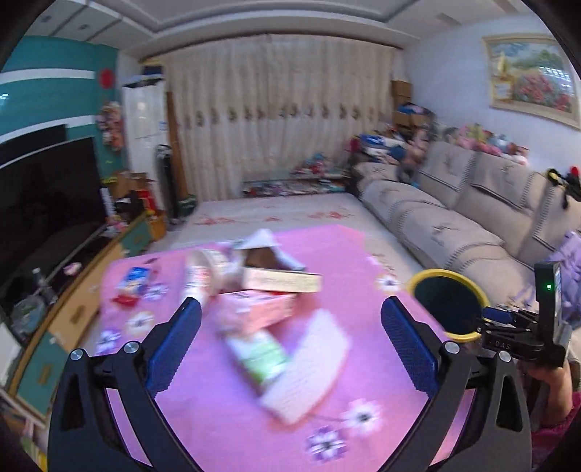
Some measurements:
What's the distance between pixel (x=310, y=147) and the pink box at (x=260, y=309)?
Best guess: 276.9 cm.
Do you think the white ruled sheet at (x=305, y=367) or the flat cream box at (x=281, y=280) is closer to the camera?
The white ruled sheet is closest.
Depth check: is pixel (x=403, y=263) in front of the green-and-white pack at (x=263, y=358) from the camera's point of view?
no
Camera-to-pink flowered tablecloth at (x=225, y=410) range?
Looks like 20.7 cm.
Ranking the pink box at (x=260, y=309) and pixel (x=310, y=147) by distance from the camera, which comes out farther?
Looks like pixel (x=310, y=147).
